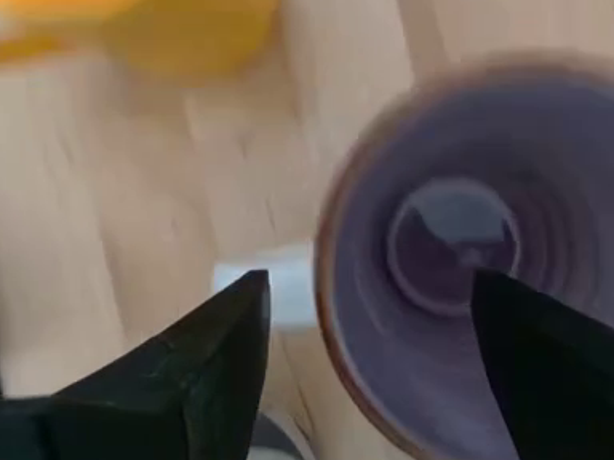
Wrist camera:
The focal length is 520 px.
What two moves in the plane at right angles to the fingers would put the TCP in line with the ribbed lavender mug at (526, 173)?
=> Right 4.6 centimeters; up 1.1 centimeters.
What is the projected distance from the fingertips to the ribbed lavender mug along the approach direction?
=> ~4.8 centimeters.
